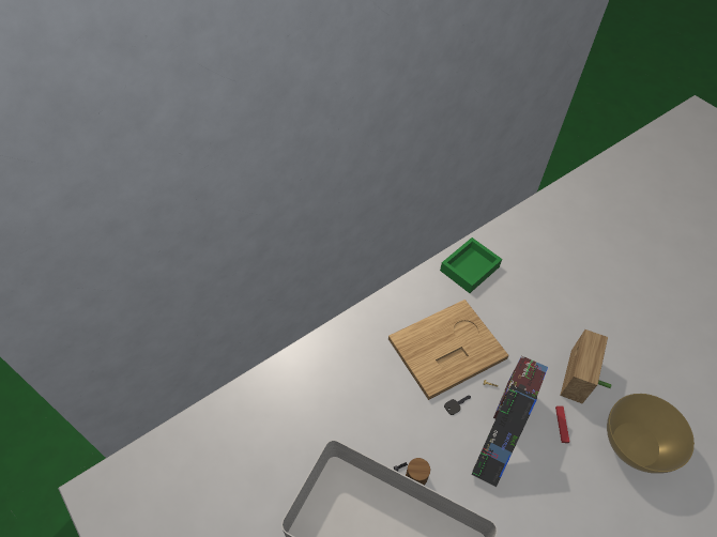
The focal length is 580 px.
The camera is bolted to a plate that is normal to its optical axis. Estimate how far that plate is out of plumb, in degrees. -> 53
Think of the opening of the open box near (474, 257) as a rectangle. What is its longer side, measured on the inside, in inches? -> 3.1
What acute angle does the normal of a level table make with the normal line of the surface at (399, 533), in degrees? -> 0
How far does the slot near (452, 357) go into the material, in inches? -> 0.3
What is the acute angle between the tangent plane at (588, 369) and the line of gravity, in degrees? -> 90
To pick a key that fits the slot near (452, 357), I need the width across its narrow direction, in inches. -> 0.9
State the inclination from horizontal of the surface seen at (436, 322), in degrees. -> 0
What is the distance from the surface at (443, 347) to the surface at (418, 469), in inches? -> 9.5
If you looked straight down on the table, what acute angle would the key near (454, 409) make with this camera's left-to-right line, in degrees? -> 31
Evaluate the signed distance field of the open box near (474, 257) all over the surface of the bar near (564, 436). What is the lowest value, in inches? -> 10.5
